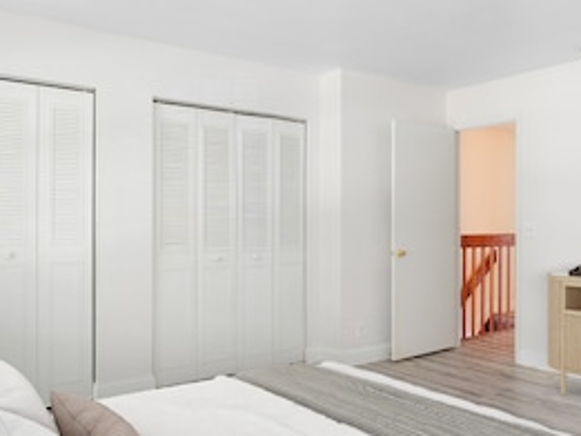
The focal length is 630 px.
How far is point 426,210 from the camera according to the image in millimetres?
5406

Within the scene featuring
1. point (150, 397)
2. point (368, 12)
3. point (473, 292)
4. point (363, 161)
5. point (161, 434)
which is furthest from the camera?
point (473, 292)

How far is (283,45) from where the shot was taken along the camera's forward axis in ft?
15.2

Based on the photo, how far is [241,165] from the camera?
5.09 metres

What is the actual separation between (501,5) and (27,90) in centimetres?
295

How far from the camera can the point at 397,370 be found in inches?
195

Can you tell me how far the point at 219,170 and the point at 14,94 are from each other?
4.41 feet

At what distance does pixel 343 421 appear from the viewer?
2.08 meters

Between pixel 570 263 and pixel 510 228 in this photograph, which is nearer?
pixel 570 263

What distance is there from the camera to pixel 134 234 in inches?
184

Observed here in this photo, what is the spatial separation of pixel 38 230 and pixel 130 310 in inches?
29.8

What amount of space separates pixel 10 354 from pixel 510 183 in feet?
18.3

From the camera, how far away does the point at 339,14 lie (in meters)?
3.84

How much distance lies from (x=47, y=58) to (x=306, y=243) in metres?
2.22

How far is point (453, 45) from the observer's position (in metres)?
4.28

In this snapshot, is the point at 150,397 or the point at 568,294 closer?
the point at 150,397

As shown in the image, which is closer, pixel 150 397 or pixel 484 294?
pixel 150 397

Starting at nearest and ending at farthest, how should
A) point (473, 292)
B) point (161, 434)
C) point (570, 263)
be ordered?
point (161, 434) → point (570, 263) → point (473, 292)

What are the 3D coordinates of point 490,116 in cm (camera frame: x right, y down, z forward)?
(174, -88, 522)

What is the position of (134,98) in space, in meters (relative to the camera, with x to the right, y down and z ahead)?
(-0.99, -0.81, 4.70)

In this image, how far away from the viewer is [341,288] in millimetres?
5178

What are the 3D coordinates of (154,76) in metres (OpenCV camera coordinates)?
(-0.88, -0.99, 4.77)

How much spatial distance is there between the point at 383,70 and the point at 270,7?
154 cm
